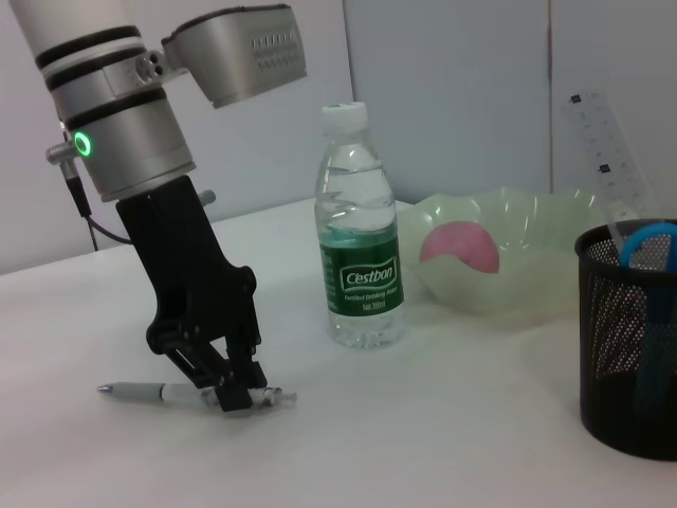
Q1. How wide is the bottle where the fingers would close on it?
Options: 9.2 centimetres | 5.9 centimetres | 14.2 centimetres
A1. 5.9 centimetres

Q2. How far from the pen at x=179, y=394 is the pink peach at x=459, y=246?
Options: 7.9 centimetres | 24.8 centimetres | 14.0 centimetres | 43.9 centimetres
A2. 24.8 centimetres

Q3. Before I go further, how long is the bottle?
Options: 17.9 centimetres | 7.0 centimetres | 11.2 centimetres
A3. 17.9 centimetres

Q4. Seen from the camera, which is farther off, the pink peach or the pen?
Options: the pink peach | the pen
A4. the pink peach

